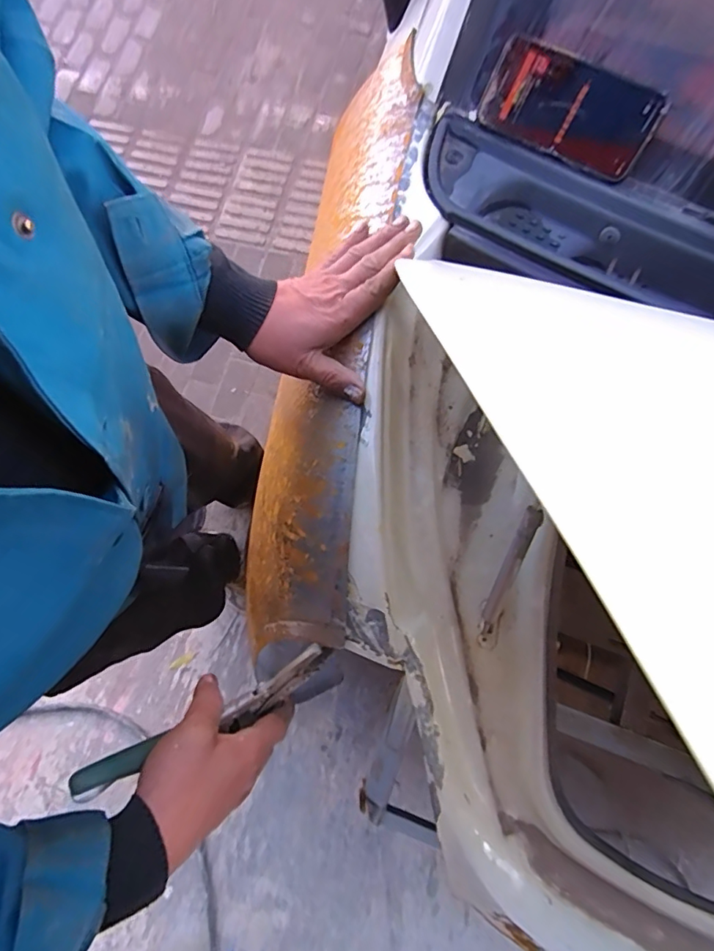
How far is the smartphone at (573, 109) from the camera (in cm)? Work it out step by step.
Edge pixels: (491, 73), (647, 143)
Real size across the view: about 16.5 cm
Apparent size = sqrt((647 - 491)^2 + (143 - 73)^2) = 171 px
Focal length: about 510 px
Depth = focal length * real size / apparent size = 510 * 16.5 / 171 = 49.2 cm
